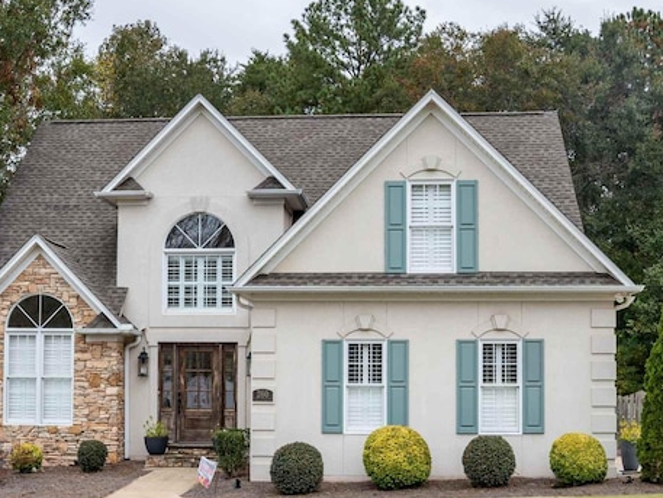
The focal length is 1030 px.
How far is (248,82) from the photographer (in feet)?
137

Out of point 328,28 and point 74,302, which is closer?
point 74,302

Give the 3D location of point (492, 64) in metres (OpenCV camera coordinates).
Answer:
(5.38, -6.13, 35.40)

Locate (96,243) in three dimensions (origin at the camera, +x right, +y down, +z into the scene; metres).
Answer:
(-5.58, -0.13, 24.39)

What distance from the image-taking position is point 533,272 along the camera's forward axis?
1890cm

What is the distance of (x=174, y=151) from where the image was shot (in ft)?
77.6

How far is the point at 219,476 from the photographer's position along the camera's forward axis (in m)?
19.3

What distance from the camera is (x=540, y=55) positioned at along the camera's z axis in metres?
34.7

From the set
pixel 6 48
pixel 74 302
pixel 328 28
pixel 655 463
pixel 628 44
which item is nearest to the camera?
pixel 655 463

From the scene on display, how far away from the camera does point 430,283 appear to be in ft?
60.7

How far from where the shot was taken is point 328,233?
62.8ft

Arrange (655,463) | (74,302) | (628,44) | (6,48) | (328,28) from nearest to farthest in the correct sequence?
(655,463)
(74,302)
(6,48)
(628,44)
(328,28)

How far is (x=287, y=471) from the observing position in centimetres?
1725

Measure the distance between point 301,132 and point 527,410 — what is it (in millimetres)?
10490

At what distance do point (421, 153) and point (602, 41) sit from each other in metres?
18.8

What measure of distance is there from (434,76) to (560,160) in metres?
12.4

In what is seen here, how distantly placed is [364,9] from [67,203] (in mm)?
20141

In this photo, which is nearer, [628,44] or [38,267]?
[38,267]

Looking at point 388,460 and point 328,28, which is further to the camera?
point 328,28

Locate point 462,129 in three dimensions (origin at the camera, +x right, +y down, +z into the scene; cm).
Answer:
(239, -216, 1928)

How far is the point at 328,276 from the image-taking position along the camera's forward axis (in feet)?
61.7

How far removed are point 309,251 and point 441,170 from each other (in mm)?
2865

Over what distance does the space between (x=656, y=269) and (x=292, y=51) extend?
18878mm
